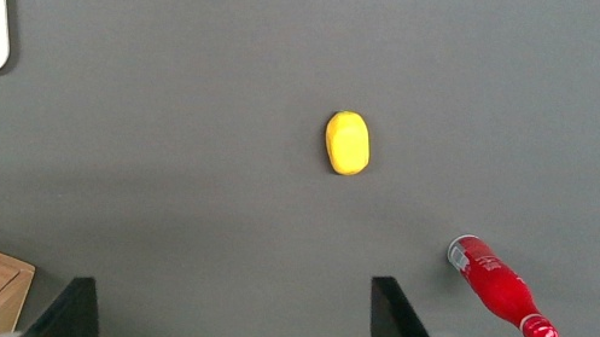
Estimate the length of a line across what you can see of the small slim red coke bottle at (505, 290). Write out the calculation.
Real span ~ 5.1 cm
Endpoints: (488, 308), (519, 277)
Span in pixels = sqrt((519 - 488)**2 + (308 - 277)**2) = 44 px
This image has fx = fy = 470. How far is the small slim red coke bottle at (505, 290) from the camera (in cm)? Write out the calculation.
Distance = focal length * real span / span in pixels = 470 * 5.1 / 44 = 54.5 cm
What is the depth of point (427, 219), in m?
0.624
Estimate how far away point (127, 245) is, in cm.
62.7
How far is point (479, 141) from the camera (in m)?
0.604
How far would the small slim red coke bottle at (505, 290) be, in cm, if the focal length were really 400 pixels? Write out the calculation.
Distance = focal length * real span / span in pixels = 400 * 5.1 / 44 = 46.4 cm
